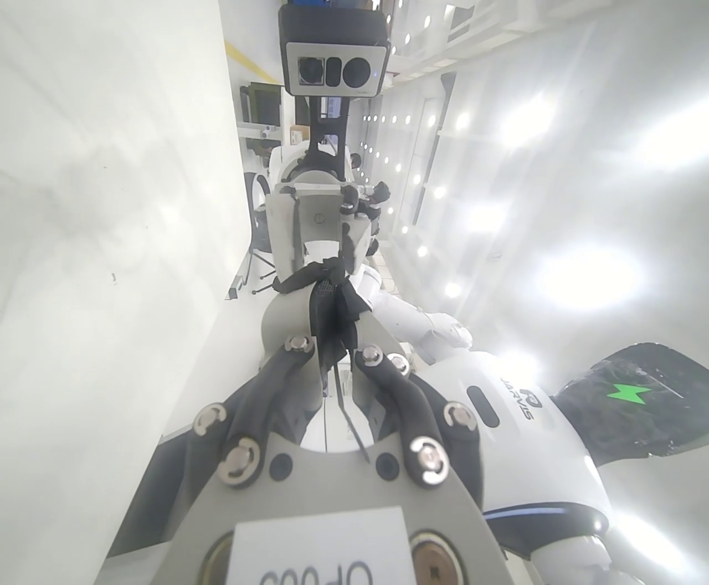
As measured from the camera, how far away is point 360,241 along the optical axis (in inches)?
6.57

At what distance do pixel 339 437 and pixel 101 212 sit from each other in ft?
1.386

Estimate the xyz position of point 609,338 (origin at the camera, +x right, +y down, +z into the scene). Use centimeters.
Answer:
(340.2, 60.2, 313.1)

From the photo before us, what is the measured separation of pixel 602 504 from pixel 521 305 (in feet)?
14.960

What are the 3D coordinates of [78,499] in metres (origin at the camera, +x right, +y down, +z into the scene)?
(-0.226, 0.180, 0.213)

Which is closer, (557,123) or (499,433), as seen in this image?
(499,433)

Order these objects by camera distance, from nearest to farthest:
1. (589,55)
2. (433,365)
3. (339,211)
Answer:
(339,211) → (433,365) → (589,55)

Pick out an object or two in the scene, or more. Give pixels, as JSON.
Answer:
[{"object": "thin black plastic zip tie", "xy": [339, 389]}]

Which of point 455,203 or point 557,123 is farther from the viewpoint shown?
point 455,203

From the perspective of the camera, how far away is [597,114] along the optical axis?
3121 mm

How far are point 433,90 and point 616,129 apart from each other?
3567mm

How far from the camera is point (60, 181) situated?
0.193m

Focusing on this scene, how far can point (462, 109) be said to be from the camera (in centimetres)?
482.4

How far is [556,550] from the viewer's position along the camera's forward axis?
331 mm

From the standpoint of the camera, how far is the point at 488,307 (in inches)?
181.34

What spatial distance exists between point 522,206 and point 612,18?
86.33 inches

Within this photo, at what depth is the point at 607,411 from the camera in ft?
1.444

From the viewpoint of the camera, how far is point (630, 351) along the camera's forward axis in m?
0.485
